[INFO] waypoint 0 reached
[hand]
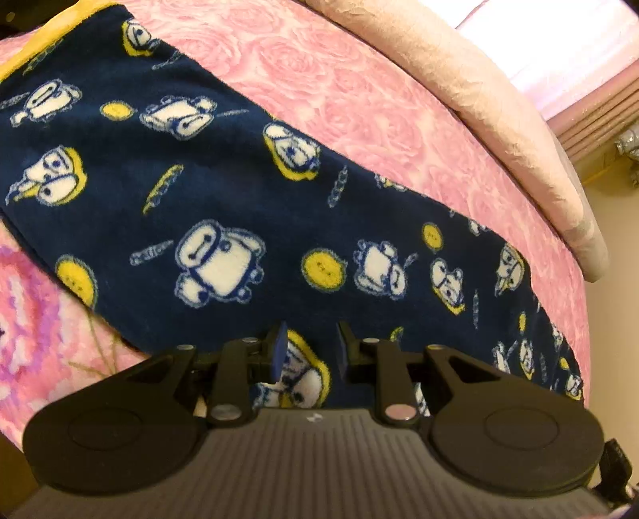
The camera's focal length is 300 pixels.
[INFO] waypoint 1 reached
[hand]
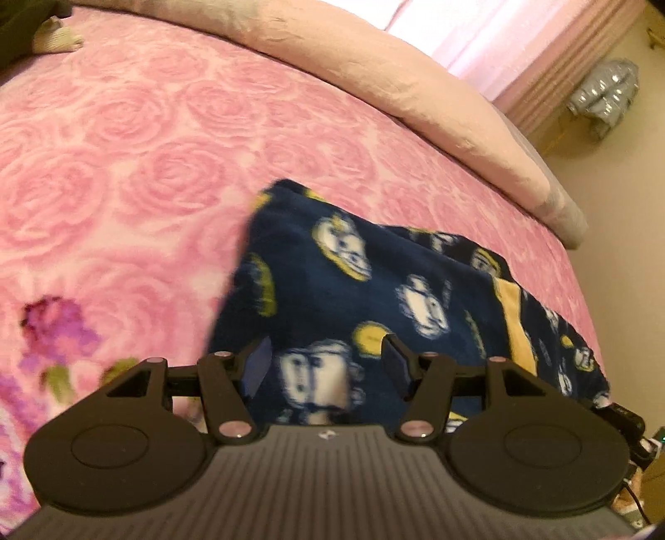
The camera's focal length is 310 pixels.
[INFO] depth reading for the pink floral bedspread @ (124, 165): 8.9 inches
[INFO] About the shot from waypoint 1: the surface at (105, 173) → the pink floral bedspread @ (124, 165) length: 0.8 inches
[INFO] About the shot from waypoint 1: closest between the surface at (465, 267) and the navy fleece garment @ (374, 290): the navy fleece garment @ (374, 290)
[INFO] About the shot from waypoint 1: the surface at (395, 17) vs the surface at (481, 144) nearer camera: the surface at (481, 144)
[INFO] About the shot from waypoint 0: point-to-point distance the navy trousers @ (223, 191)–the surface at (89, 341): 5.2 inches
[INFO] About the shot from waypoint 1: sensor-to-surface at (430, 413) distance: 2.6 inches
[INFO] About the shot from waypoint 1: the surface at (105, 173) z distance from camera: 8.3 inches
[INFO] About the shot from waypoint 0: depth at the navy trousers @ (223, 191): 7.5 inches
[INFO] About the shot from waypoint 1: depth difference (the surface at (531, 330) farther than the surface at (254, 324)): 7.8 inches
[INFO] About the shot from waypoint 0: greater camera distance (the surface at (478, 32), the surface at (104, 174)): the surface at (478, 32)
